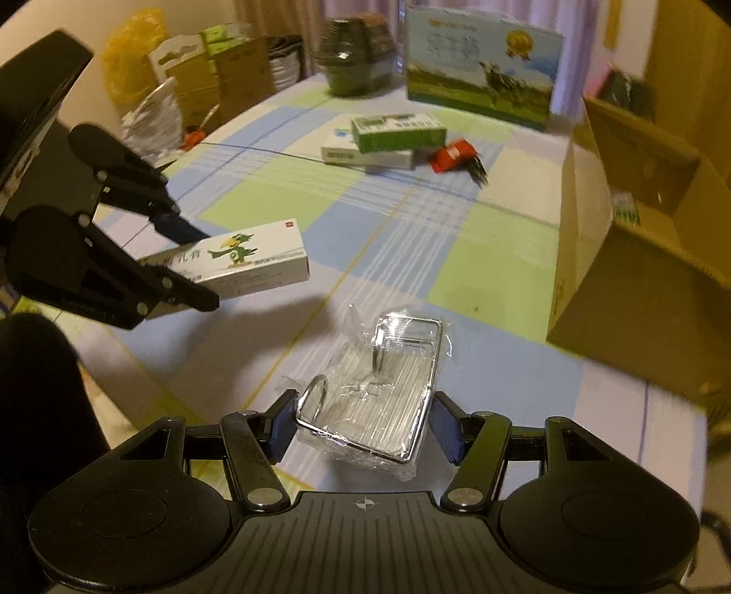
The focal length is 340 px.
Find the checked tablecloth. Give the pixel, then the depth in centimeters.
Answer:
[411, 238], 33.8 centimeters

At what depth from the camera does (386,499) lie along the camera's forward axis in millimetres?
58

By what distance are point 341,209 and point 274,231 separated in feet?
0.524

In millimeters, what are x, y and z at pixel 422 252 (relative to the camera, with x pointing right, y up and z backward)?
(57, 61, -325)

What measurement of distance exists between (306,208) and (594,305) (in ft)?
1.017

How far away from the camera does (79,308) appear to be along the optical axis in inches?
4.69

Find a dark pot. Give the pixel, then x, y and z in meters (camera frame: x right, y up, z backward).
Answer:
[352,55], at (-0.021, 0.485, -0.503)

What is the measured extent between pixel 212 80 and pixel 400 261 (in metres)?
1.194

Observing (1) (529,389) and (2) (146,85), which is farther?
(2) (146,85)

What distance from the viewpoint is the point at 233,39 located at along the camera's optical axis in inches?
41.20

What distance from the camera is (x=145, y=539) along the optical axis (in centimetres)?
3.8

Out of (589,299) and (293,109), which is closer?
(589,299)

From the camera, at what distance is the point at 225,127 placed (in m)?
0.550

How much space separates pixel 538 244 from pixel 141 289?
357 mm

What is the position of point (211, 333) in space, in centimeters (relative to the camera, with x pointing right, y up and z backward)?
(-13.1, -1.5, -27.4)

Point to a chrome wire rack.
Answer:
[389,389]

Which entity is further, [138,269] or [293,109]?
[293,109]

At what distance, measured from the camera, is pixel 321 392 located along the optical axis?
0.456 ft

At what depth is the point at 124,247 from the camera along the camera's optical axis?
356 mm

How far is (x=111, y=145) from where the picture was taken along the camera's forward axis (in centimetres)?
15.6
